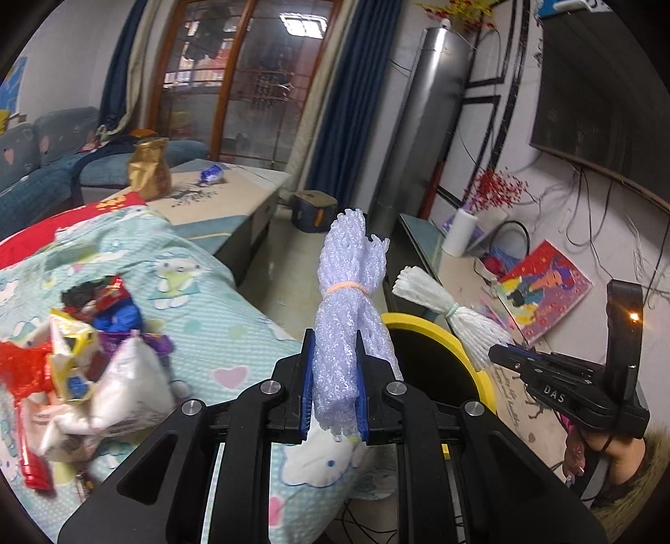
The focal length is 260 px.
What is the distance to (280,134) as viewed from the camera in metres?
2.08

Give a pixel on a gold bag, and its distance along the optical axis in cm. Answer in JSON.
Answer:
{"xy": [148, 168], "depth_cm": 74.1}

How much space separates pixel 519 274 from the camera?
76.5 centimetres

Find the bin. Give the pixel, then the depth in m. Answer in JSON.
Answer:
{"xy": [423, 324], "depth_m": 0.457}

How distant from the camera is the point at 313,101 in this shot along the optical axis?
5.308 feet

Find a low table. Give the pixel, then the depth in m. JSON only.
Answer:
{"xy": [234, 197], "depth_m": 1.010}

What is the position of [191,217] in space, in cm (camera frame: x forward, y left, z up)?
(77.5, 48.7, 19.6)

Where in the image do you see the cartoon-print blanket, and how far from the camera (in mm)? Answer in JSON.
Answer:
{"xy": [234, 335], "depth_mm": 264}

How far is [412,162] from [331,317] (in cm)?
176.5

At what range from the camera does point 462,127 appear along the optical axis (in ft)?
4.77

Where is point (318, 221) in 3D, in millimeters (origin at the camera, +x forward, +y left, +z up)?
(1823, 103, 383)

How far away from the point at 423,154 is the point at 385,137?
1.488ft

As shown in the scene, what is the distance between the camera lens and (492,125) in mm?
1093

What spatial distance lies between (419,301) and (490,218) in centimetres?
107.4

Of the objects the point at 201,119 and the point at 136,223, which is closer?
the point at 136,223

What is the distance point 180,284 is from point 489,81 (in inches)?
75.68

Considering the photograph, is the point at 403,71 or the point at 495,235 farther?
the point at 403,71

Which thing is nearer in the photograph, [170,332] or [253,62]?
[170,332]

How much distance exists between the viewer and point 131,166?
2.317 ft

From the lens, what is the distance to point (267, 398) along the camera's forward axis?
6.9 cm

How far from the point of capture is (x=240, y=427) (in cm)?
5.5
